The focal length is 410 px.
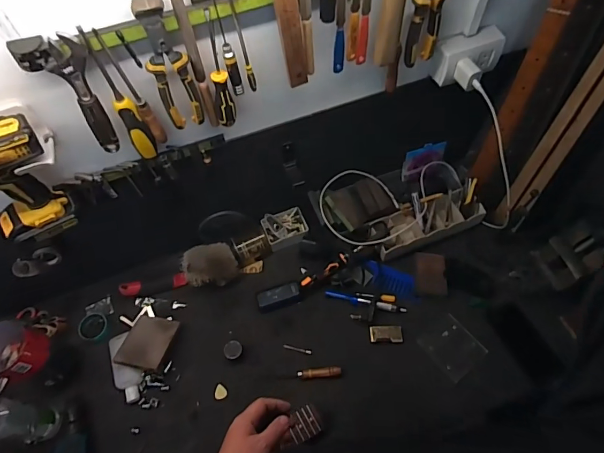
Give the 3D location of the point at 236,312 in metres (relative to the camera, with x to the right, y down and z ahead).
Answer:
(-0.151, 0.200, 0.949)

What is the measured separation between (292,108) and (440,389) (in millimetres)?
643

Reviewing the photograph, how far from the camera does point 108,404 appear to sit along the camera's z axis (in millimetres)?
852

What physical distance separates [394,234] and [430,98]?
347 mm

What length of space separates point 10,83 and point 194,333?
60.5cm

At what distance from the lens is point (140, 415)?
85.5cm

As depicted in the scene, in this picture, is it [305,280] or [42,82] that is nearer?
[42,82]

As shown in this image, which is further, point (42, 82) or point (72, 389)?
point (72, 389)

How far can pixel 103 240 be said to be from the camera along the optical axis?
38.77 inches

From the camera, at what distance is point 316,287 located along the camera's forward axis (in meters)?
0.960

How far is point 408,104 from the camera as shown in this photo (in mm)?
1019

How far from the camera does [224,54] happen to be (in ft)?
1.958

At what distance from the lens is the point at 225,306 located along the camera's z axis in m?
0.960

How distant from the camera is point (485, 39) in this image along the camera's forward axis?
0.760 m

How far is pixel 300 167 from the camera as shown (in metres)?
0.994

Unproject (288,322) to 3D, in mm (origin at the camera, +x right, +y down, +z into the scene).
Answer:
(-31, 219, 934)

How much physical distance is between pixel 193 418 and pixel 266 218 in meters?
0.472

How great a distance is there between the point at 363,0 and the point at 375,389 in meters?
0.734

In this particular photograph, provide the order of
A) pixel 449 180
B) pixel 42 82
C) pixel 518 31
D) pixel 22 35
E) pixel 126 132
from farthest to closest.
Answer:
pixel 449 180
pixel 518 31
pixel 126 132
pixel 42 82
pixel 22 35

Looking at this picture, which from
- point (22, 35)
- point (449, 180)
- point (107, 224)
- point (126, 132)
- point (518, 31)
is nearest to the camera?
point (22, 35)

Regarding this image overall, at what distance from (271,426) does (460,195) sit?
71.2cm

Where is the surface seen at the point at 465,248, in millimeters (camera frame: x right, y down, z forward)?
(403, 53, 1007)
